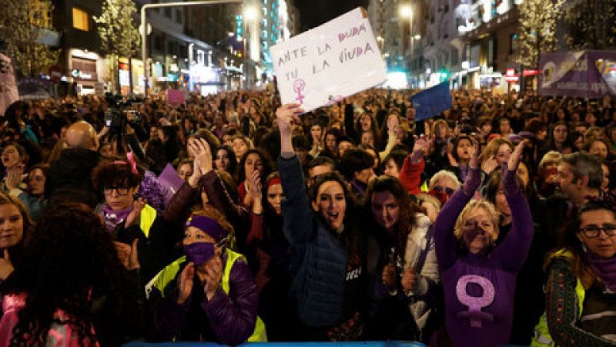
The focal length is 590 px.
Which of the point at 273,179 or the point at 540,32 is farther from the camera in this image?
the point at 540,32

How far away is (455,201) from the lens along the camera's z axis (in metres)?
3.96

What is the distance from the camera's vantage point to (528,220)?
3789mm

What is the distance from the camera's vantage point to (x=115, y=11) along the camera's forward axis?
37.2 meters

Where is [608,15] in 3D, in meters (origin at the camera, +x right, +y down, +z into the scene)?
(12.60, -6.63, 24.62)

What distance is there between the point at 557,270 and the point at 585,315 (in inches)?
10.6

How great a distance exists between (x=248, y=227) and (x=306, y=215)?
1.16 meters

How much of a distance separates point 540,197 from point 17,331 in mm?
4958

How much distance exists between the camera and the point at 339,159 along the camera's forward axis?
7.53m

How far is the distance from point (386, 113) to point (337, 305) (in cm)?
1189

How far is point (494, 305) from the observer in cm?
365

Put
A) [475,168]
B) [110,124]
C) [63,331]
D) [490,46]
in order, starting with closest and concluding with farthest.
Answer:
1. [63,331]
2. [475,168]
3. [110,124]
4. [490,46]

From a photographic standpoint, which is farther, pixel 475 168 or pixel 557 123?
pixel 557 123

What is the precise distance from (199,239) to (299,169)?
0.77 m

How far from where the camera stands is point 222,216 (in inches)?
147

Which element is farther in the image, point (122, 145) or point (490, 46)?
point (490, 46)

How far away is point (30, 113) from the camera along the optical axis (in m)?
14.0

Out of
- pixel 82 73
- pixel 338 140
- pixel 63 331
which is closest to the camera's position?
pixel 63 331

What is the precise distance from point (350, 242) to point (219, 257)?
91cm

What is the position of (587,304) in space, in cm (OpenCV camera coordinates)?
(149, 70, 313)

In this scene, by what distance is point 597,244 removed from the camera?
3.23 m

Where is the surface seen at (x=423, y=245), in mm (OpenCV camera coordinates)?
(812, 505, 4117)

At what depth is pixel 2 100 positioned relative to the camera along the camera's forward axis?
9969 millimetres
